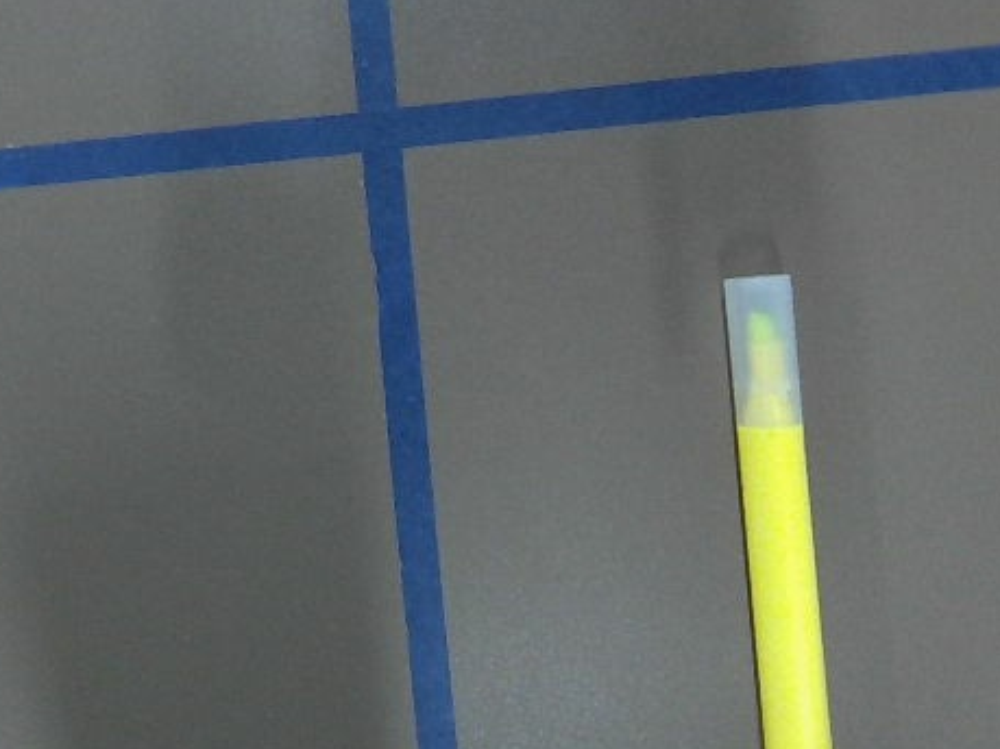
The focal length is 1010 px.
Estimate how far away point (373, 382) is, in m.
0.254
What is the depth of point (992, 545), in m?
0.248
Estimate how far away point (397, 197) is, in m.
0.251
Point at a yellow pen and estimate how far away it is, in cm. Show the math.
Position in the image: (791, 662)
Endpoints: (748, 554), (813, 549)
Span in the image = √((813 - 748)² + (554 - 549)²) = 65 px
Actual span ≈ 1.5 cm
Depth = focal length · actual span / span in the image = 1010 · 1.5 / 65 = 23.3 cm
